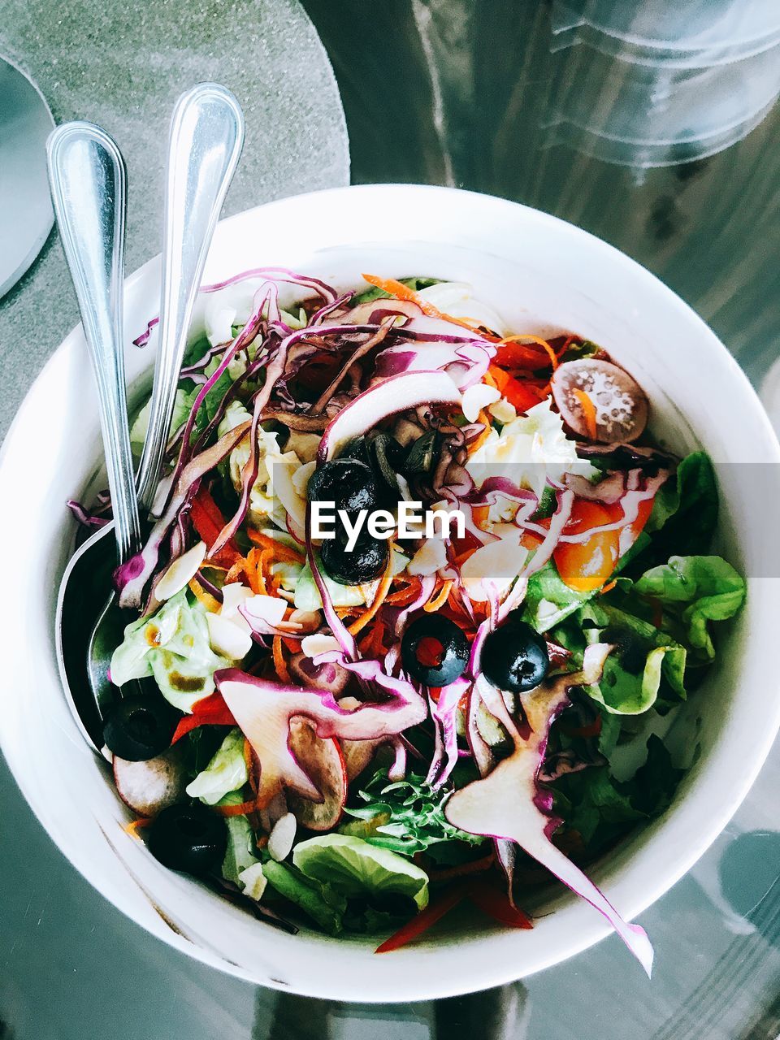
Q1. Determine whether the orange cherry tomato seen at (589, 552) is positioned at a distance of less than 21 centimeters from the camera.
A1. No.

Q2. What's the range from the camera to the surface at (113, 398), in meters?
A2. The surface at (113, 398) appears at a camera distance of 0.303 meters.

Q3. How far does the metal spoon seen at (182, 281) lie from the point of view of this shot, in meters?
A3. The distance from the camera to the metal spoon seen at (182, 281) is 0.299 meters.

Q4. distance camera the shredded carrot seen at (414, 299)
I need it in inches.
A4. The shredded carrot seen at (414, 299) sits 12.8 inches from the camera.

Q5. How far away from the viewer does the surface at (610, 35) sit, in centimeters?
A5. Looking through the camera, the surface at (610, 35) is about 39.2 centimeters away.

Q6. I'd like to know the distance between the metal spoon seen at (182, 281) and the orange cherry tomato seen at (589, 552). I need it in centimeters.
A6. The straight-line distance between the metal spoon seen at (182, 281) and the orange cherry tomato seen at (589, 552) is 13.4 centimeters.

